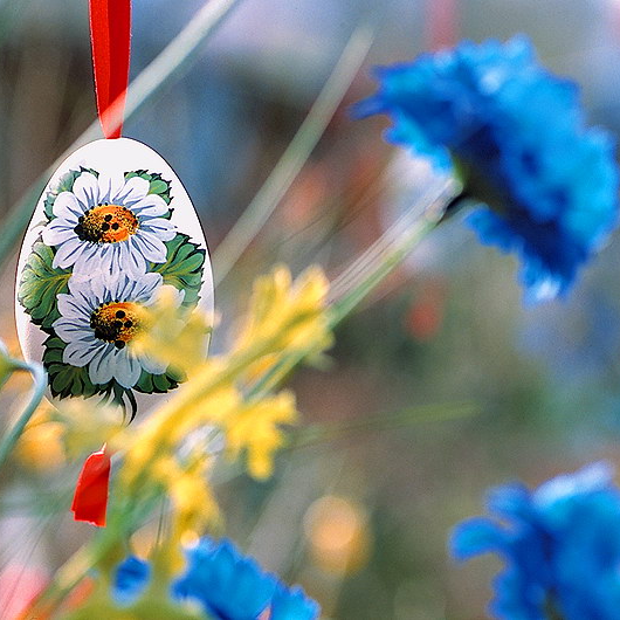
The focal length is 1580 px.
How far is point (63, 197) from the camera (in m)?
0.335
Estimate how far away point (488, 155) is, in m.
0.394
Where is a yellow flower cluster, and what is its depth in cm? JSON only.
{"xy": [221, 399], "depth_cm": 31.8}
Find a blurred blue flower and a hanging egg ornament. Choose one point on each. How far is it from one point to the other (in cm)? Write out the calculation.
Blurred blue flower: pixel (221, 585), depth: about 32.6 cm
Hanging egg ornament: pixel (108, 271), depth: about 32.9 cm
Offset in the image plane: about 6.9 cm
Depth offset = 32.9 - 32.6 = 0.3 cm
Total distance = sqrt(offset in the image plane^2 + depth offset^2) = sqrt(6.9^2 + 0.3^2) = 6.9 cm
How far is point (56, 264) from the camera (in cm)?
33.2
